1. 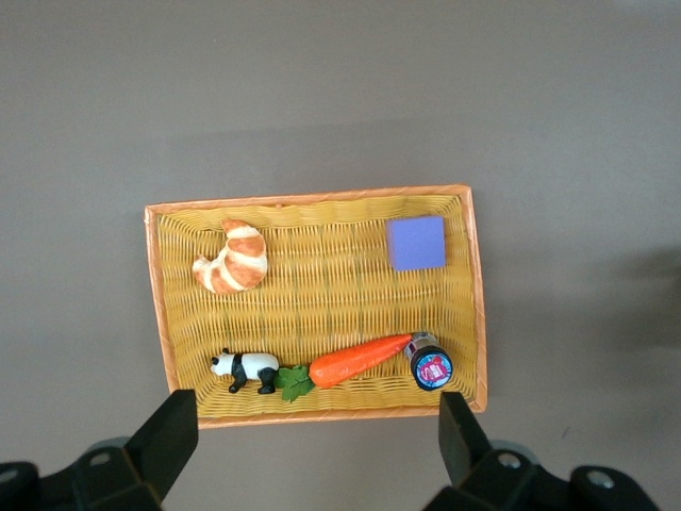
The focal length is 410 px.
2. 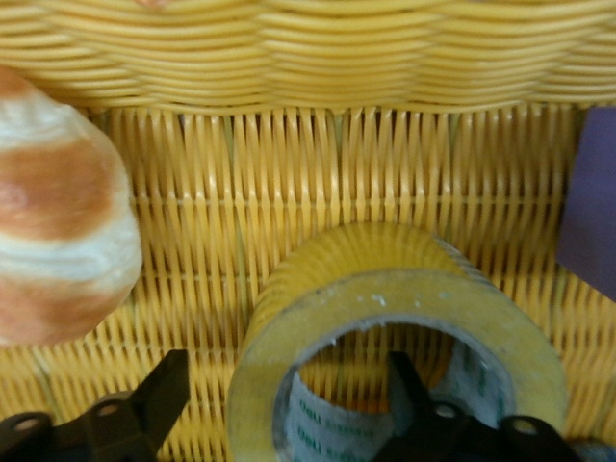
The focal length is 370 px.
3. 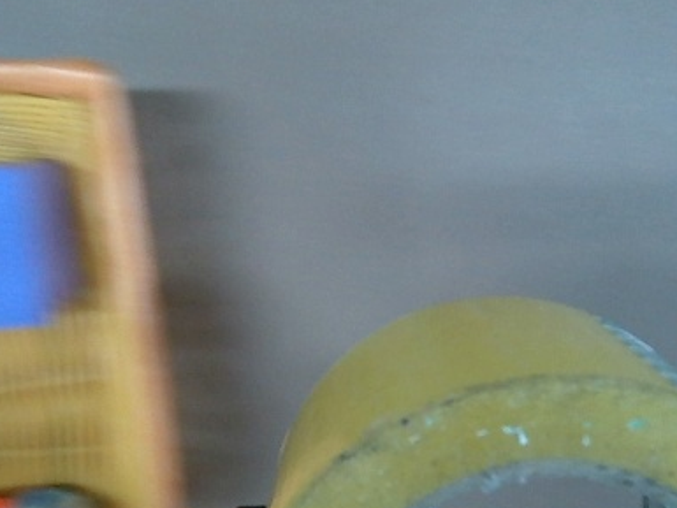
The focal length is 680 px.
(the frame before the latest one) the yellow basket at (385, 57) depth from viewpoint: 10 cm
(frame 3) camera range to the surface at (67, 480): 33 cm
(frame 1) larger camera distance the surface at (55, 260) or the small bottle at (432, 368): The surface at (55, 260)
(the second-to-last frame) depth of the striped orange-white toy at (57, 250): 10 cm
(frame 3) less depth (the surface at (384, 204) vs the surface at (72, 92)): The surface at (72, 92)
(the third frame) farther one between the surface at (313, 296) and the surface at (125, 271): The surface at (313, 296)
